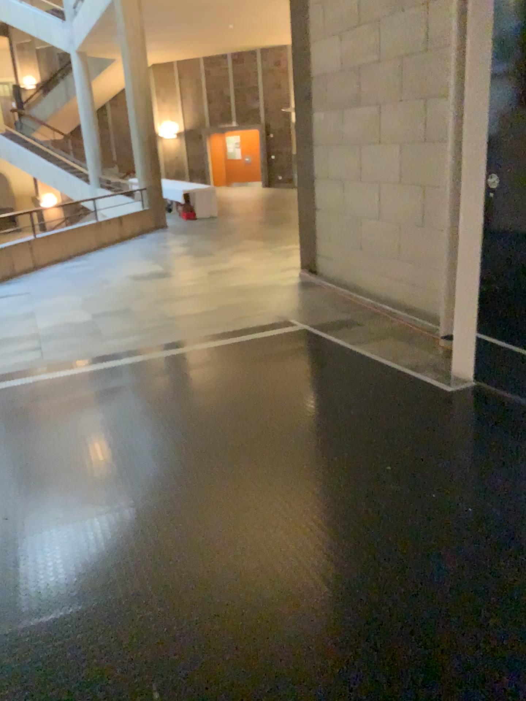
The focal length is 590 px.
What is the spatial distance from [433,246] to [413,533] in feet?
9.31

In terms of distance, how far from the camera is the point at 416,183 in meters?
4.66

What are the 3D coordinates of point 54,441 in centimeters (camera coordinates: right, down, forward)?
(-128, 61, 365)

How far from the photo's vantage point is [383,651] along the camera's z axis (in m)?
1.84

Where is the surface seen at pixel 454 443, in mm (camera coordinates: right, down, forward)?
(1023, 535, 3119)

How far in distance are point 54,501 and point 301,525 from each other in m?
1.26

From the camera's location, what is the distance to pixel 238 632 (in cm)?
196

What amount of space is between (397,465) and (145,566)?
132 centimetres

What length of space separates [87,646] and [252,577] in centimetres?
62

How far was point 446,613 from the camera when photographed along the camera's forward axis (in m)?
1.98

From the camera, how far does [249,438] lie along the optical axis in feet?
11.1

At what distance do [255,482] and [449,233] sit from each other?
2.64 meters

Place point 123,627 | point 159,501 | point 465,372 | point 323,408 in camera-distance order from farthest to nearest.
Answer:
point 465,372 → point 323,408 → point 159,501 → point 123,627

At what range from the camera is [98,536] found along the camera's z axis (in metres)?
2.58

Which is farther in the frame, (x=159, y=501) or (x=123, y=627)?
(x=159, y=501)

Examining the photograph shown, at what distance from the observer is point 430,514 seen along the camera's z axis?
2.51m

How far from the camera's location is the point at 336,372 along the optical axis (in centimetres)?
435

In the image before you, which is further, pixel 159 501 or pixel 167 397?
pixel 167 397

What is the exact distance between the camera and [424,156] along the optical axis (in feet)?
14.8

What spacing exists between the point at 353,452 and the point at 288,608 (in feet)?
3.98

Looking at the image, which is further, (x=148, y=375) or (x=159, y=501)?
(x=148, y=375)

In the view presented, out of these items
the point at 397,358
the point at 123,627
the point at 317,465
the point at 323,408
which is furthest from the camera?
the point at 397,358

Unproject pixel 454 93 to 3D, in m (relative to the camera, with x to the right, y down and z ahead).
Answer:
(1.27, -1.65, 3.89)
